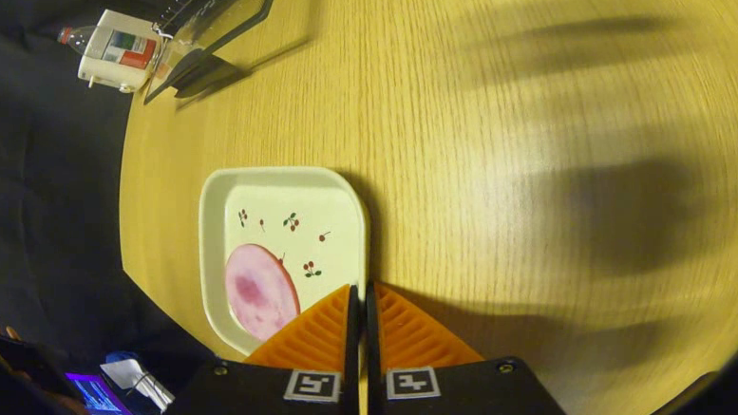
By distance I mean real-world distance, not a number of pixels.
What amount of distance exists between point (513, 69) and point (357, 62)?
94 mm

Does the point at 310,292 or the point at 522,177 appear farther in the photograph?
the point at 310,292

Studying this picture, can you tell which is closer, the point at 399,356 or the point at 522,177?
the point at 399,356

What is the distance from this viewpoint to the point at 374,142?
158mm

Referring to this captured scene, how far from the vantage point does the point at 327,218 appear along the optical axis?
0.560ft

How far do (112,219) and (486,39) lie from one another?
117.4 centimetres

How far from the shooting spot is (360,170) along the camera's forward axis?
0.536 ft

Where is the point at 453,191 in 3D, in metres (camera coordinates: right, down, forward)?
(0.039, -0.008, 0.135)

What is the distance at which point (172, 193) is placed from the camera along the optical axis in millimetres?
311

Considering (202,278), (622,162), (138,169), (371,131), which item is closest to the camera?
(622,162)

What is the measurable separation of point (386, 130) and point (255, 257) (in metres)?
0.132

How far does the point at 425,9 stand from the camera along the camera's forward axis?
13.6 cm

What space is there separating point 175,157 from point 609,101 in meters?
0.403

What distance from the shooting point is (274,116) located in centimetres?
20.3

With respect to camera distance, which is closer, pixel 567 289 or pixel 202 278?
pixel 567 289

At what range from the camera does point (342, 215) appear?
6.50 inches

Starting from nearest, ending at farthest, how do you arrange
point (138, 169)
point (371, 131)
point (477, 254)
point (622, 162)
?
point (622, 162), point (477, 254), point (371, 131), point (138, 169)

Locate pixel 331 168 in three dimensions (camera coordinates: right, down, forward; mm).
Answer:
(-22, -25, 175)

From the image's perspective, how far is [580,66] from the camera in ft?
0.315

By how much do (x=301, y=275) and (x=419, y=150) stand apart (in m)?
0.110

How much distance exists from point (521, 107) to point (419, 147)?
54 mm

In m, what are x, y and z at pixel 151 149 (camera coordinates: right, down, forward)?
(-0.339, -0.088, 0.378)

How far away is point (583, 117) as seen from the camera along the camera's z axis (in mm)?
99
